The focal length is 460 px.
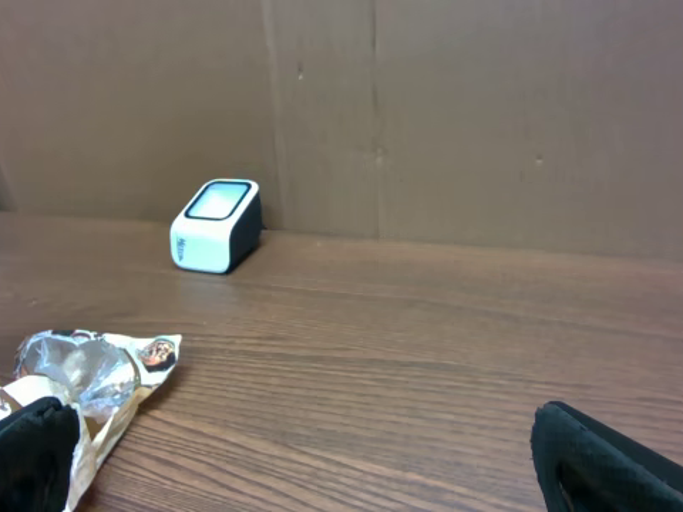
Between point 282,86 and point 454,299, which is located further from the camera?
point 282,86

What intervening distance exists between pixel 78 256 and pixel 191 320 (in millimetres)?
290

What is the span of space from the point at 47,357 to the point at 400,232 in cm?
45.3

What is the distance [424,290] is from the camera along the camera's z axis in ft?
1.709

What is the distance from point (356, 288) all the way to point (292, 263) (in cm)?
10.8

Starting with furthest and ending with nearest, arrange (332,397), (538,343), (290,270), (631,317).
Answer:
(290,270), (631,317), (538,343), (332,397)

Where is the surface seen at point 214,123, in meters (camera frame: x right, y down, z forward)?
(-0.190, -0.198, 0.675)

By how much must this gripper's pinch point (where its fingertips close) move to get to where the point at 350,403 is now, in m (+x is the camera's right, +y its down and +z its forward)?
(0.013, 0.082, 0.270)

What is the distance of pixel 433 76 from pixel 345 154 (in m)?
0.149

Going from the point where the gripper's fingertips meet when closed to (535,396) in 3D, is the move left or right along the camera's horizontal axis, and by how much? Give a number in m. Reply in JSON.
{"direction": "right", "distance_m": 0.156}

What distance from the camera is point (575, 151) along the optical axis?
54.4cm

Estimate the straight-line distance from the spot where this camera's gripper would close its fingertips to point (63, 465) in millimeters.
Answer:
48

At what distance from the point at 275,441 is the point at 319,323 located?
0.511 feet

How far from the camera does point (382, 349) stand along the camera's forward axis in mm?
428

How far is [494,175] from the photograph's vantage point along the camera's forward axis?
58.2 cm

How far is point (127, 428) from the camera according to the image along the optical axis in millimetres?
345

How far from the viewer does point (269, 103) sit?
2.080 feet

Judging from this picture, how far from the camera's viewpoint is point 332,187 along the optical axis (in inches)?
25.81

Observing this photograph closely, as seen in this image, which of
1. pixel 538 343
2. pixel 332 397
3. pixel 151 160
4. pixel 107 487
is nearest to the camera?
pixel 107 487

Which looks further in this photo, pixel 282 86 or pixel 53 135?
pixel 53 135

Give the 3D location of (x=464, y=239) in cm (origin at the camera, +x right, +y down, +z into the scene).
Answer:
(16.3, -2.2, 62.7)

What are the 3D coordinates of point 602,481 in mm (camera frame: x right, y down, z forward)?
(42, 36, 76)

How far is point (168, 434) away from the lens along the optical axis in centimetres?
34.0

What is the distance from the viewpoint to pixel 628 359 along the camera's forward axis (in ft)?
1.321

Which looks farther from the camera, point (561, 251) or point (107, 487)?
point (561, 251)

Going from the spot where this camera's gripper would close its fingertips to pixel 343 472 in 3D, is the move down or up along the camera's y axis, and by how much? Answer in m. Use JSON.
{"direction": "down", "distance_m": 0.109}

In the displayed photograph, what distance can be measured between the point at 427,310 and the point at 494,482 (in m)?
0.206
